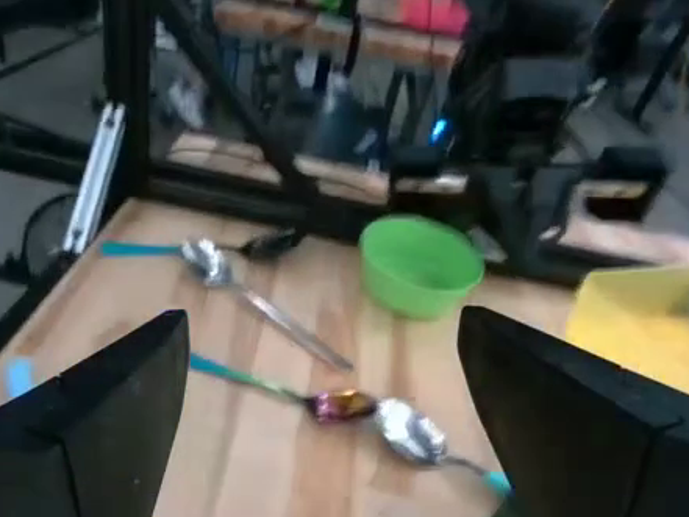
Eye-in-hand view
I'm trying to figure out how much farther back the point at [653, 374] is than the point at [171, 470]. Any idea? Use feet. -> 0.6 ft
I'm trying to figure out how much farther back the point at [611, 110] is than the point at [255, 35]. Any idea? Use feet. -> 8.9 ft
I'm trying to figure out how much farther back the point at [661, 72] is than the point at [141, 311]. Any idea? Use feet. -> 11.9 ft
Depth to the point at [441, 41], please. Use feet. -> 4.7 ft
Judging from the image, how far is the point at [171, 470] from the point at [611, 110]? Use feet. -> 14.8 ft
